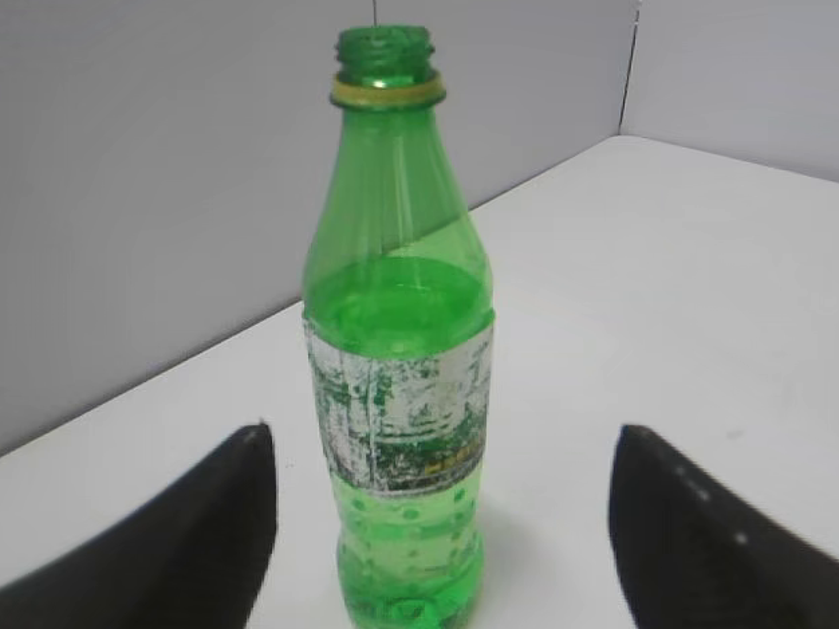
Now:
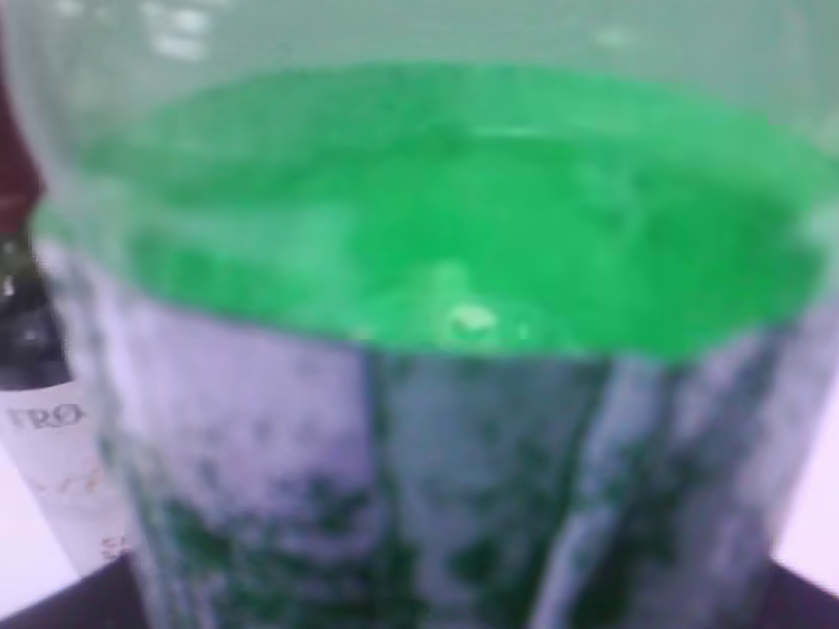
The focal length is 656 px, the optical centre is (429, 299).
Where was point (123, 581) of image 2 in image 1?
on the gripper
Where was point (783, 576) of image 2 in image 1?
on the gripper
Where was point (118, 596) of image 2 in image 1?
on the gripper
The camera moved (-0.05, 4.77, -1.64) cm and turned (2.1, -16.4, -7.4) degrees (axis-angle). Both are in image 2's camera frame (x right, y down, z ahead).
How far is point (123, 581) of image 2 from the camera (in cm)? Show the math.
Same point in image 1: it moves with the camera, so can't triangulate
Estimated depth ≈ 7.1 cm
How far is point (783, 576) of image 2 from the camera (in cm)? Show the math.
Same point in image 1: it moves with the camera, so can't triangulate
Estimated depth ≈ 7.2 cm
